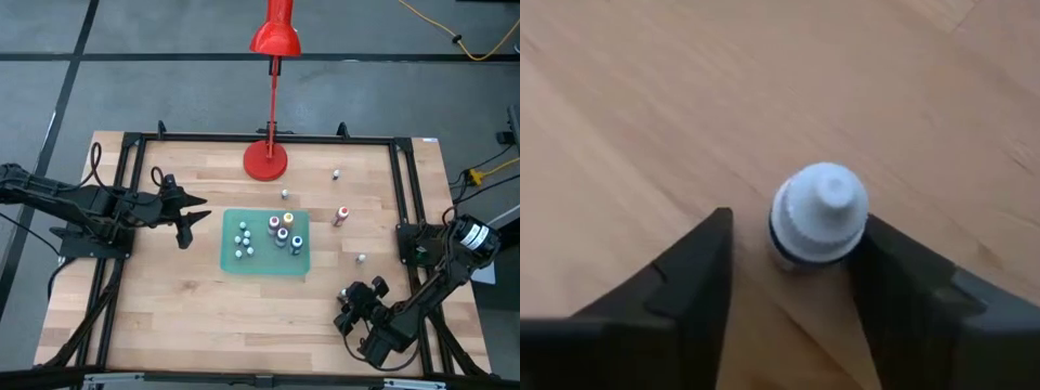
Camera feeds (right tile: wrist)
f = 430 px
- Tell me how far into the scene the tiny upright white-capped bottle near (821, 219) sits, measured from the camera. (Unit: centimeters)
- About 7 cm.
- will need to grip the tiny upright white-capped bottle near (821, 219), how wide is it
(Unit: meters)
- About 0.02 m.
